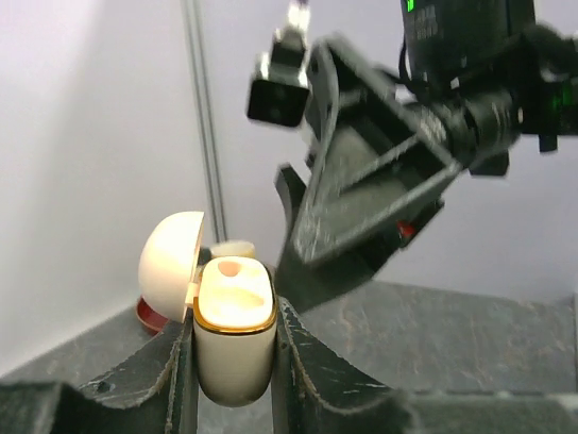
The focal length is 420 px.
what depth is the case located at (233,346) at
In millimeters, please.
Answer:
That's 107 mm.
